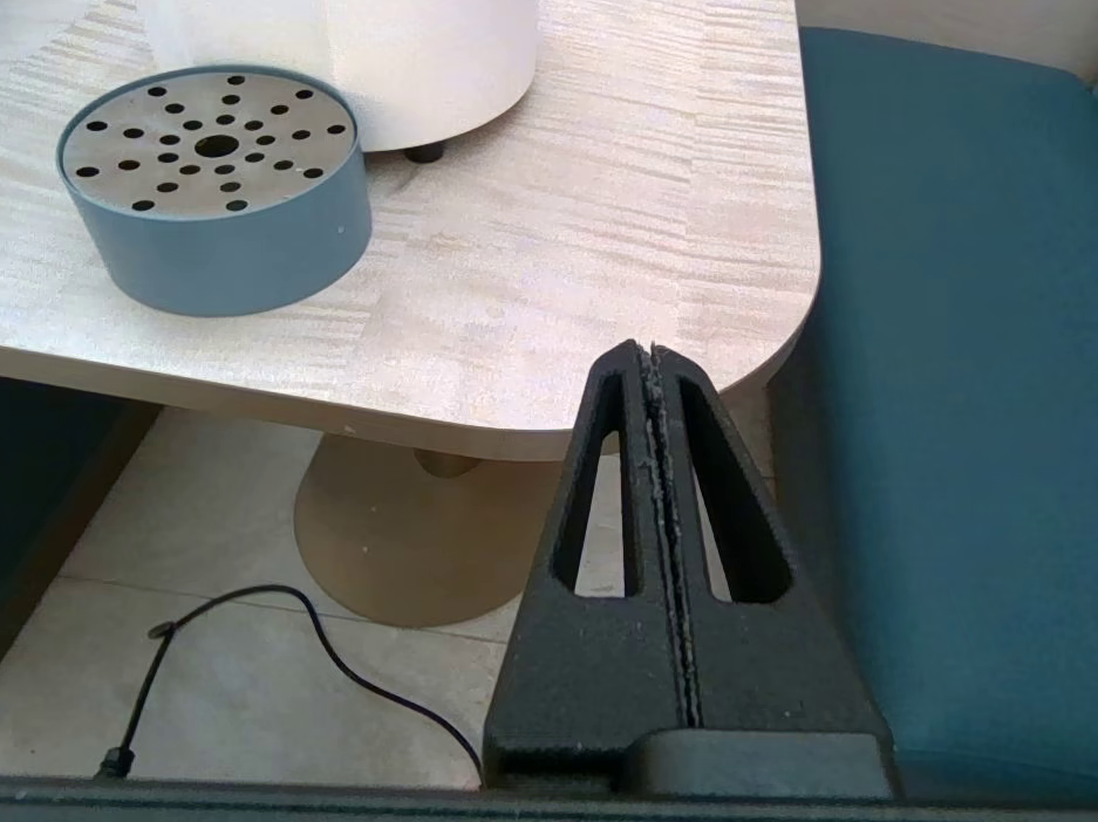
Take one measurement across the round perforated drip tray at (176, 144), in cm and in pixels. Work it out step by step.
True size ~ 11.2 cm
Endpoints: (63, 144), (355, 144)
Apparent size = 355 - 63 = 292 px
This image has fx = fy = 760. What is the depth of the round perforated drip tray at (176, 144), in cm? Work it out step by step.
Depth = focal length * true size / apparent size = 760 * 11.2 / 292 = 29.2 cm
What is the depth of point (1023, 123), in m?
0.99
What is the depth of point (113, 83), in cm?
40.5
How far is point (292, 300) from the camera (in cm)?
30.4
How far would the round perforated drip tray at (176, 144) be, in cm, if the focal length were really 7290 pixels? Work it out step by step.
Depth = focal length * true size / apparent size = 7290 * 11.2 / 292 = 279.6 cm
